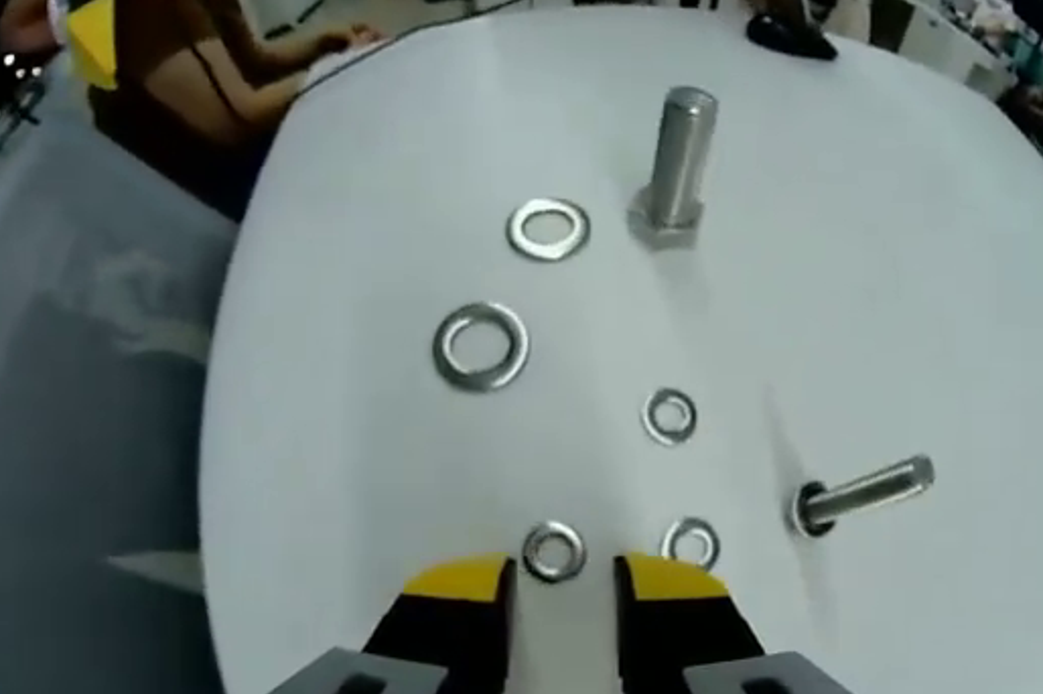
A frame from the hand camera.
- breadth of the small silver metal washer @ 473,380: 3.6 centimetres
